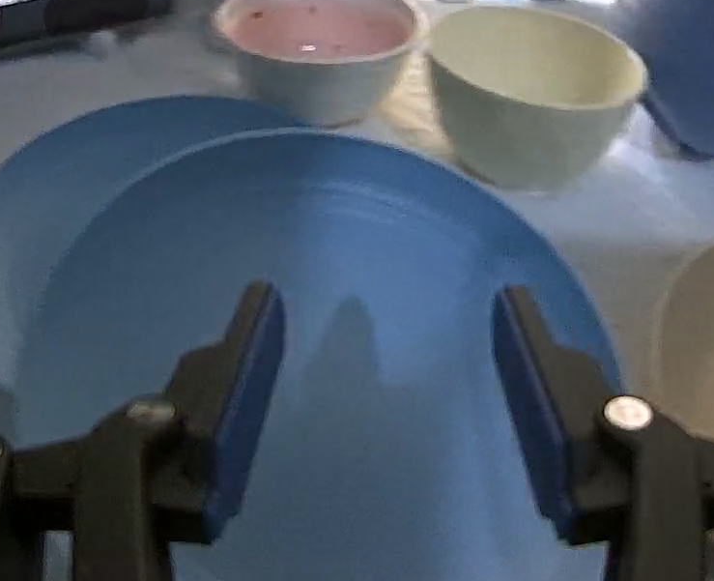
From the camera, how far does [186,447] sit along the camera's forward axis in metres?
0.081

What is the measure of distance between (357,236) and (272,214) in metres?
0.031

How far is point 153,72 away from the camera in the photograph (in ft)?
1.182

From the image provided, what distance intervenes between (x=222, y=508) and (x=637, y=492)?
0.055m

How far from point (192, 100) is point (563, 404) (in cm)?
26.9

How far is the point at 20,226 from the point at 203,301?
126mm

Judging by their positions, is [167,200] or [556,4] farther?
[556,4]

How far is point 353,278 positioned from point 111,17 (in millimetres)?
307

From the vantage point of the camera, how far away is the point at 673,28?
0.256 m

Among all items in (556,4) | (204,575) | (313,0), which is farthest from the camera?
(556,4)

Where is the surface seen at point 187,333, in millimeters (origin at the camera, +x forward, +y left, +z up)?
(183, 53, -15)

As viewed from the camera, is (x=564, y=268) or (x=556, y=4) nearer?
(x=564, y=268)

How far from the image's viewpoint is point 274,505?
0.168 m

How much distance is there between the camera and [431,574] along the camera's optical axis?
160 mm

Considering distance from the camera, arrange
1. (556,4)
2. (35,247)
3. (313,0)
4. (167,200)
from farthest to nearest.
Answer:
(556,4)
(313,0)
(35,247)
(167,200)

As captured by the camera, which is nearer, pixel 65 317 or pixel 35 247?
pixel 65 317

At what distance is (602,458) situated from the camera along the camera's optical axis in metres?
0.077

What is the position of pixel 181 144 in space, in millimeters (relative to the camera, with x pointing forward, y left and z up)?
(297, 94, 74)

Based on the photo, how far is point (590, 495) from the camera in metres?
0.072

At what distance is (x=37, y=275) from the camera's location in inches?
9.34

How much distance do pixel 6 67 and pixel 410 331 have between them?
0.354 metres

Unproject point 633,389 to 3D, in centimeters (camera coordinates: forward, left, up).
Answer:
(22.2, -11.0, -4.5)

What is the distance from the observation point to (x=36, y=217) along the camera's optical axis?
25.4cm
